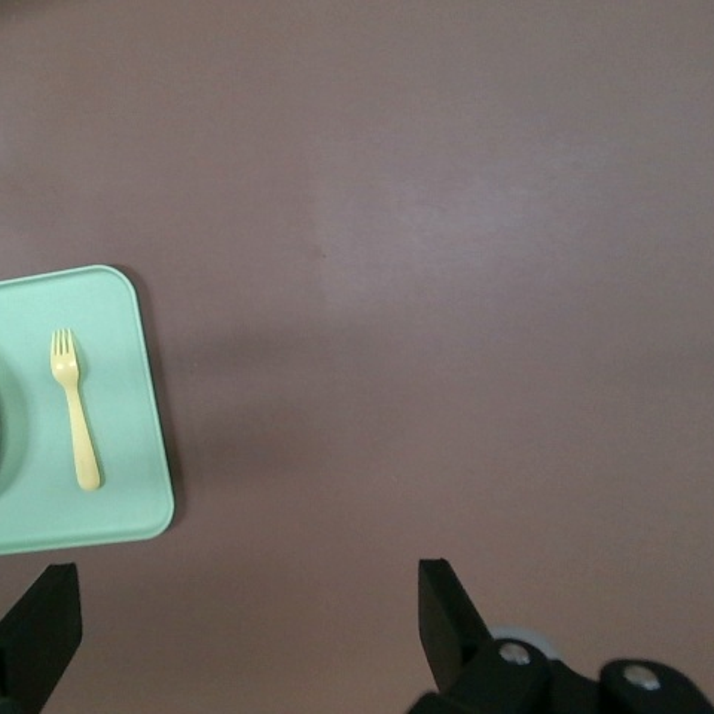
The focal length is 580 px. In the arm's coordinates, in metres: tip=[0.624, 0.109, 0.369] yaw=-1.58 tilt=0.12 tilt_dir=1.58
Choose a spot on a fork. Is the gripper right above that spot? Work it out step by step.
Fork: at (64, 365)
Going straight down, the gripper lands at: (319, 375)
Gap right in the picture ≈ -0.241 m
Gap up in the picture ≈ 0.011 m
Picture right, in the arm's axes = (cos(yaw), sin(yaw)) = (cos(-1.58), sin(-1.58)) = (-0.009, -1.000)
Picture up, in the arm's axes = (-sin(yaw), cos(yaw)) = (1.000, -0.009)
Move = gap right × picture right + gap up × picture up = -0.241 × (-0.009, -1.000) + 0.011 × (1.000, -0.009) = (0.013, 0.241) m
Target = tip + move = (0.624, 0.109) + (0.013, 0.241) = (0.637, 0.350) m
Distance to move = √(0.013² + 0.241²) = 0.241 m
Lined up (within 0.02 m)? 0.241 ≥ 0.02, so no
